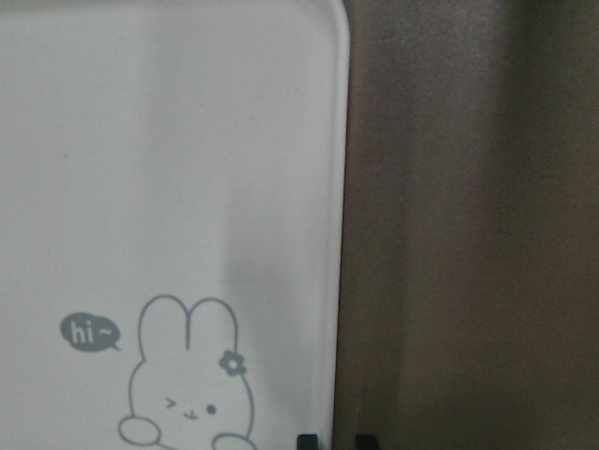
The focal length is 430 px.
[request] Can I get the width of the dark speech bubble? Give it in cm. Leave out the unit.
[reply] 1.6
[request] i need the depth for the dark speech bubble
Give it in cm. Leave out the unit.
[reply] 17.8
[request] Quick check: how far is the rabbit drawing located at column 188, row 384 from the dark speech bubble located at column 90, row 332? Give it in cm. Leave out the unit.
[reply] 4.7
